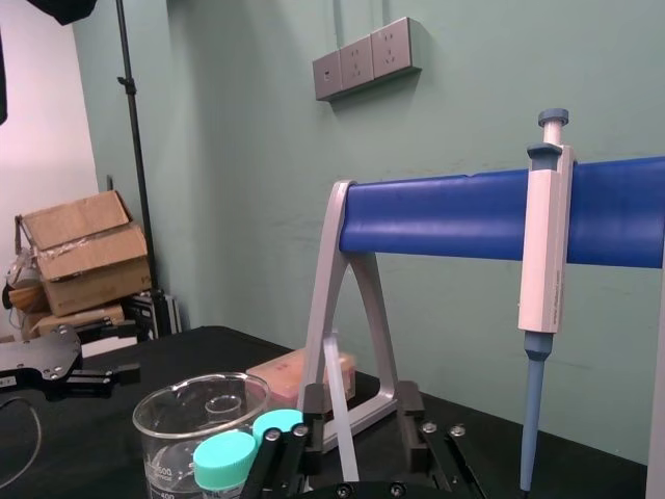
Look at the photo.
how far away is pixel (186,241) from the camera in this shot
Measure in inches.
The depth is 65.0 inches.

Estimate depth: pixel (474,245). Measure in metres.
0.315 metres.

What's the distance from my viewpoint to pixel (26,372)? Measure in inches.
Approximately 14.3 inches.

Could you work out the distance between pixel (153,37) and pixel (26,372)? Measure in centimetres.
approx 165.1 centimetres

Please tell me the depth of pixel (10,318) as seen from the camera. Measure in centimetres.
223.8 centimetres from the camera.

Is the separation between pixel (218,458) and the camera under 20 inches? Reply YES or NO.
YES

